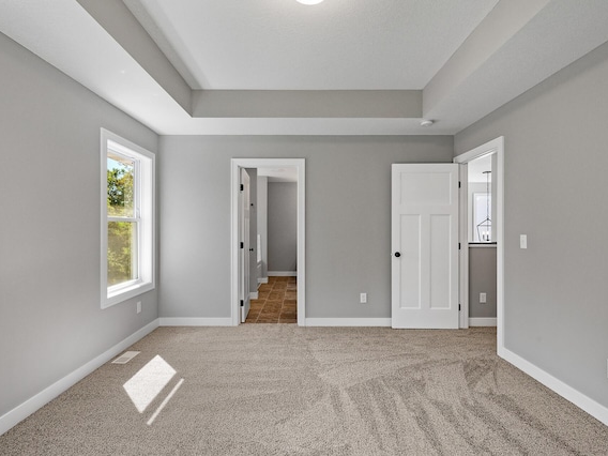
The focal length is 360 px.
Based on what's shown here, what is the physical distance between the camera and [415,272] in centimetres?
422

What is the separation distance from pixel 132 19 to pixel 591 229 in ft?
10.9

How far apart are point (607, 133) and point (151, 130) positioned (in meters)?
4.20

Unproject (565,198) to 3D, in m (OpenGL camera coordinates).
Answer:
(1.90, 0.21, -2.53)

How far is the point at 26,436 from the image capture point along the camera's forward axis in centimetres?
211

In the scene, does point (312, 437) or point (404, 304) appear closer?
point (312, 437)

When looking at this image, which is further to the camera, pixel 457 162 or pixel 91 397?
pixel 457 162

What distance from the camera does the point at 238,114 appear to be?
369 cm

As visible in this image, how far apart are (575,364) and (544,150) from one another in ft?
5.23

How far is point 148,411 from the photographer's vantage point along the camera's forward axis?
238cm

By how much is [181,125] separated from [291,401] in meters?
3.06

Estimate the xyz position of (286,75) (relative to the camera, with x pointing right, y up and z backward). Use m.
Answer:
(-0.16, 1.42, -3.31)

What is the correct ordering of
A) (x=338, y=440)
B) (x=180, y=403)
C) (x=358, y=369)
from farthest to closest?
(x=358, y=369)
(x=180, y=403)
(x=338, y=440)

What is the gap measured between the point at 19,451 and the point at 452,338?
3.67 metres

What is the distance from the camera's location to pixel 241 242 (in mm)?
4509

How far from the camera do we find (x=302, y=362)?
3.22m

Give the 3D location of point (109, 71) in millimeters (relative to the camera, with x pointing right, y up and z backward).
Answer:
(-1400, 1133, -2600)

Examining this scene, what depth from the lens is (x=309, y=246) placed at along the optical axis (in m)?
4.39

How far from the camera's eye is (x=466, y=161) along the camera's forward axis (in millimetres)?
4121

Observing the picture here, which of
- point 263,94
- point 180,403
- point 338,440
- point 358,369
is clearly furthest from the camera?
point 263,94

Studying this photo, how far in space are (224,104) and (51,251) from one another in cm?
207

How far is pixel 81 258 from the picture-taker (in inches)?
114

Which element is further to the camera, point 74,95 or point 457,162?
point 457,162
